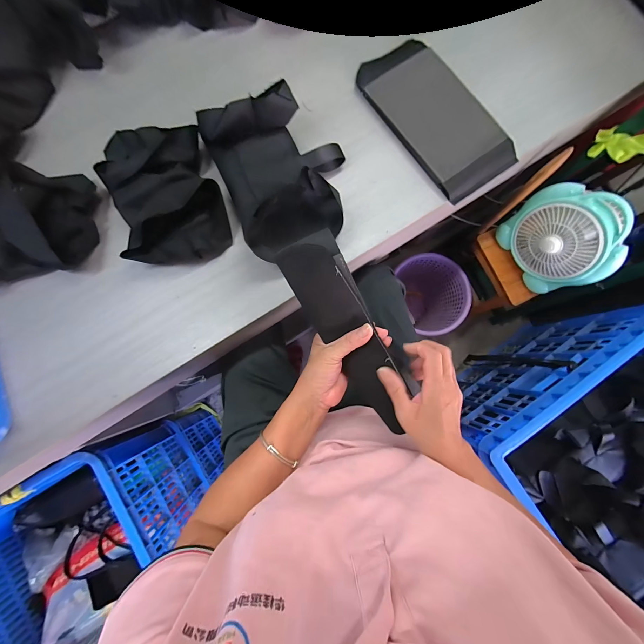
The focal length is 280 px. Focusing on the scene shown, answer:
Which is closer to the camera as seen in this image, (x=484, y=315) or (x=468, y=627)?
(x=468, y=627)

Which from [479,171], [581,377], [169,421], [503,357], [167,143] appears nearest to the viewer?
[167,143]

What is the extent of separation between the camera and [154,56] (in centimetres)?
50.0

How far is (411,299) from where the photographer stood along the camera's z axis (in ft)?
3.823

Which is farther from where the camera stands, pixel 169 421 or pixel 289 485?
pixel 169 421

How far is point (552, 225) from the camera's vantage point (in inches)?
25.25

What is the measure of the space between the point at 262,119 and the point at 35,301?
0.437m

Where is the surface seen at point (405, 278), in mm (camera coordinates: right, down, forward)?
(343, -178, 1138)

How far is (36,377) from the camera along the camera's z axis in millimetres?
412

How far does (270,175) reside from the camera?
415 mm

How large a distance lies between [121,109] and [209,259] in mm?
348

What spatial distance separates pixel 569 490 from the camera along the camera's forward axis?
0.638m

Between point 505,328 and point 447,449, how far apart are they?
3.592 feet

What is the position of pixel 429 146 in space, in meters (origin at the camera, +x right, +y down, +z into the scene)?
(0.182, -0.298, 0.468)

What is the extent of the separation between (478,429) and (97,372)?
0.796 metres

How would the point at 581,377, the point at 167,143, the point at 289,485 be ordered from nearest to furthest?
the point at 289,485 → the point at 167,143 → the point at 581,377

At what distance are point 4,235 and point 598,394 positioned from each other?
1.241 m

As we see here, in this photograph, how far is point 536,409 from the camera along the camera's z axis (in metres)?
0.604

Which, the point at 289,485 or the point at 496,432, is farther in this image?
the point at 496,432

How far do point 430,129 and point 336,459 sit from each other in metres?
0.543

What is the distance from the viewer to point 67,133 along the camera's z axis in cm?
46.9

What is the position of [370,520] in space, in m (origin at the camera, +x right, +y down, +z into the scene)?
(0.044, 0.179, 0.250)

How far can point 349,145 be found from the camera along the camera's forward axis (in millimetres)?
480
